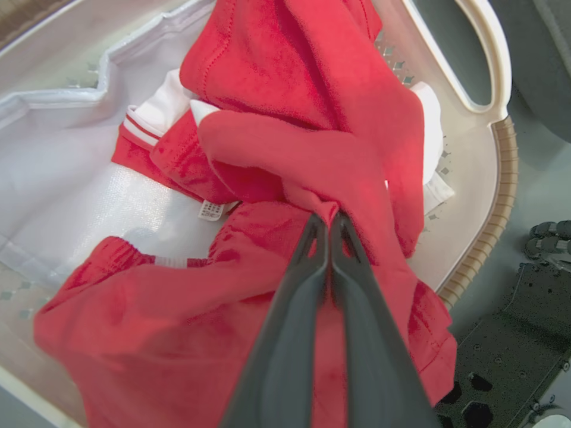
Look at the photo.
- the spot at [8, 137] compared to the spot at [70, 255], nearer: spot at [8, 137]
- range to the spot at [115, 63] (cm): 15
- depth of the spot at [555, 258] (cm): 30
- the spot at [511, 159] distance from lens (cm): 17
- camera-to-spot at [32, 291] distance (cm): 16
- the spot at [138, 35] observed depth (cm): 15
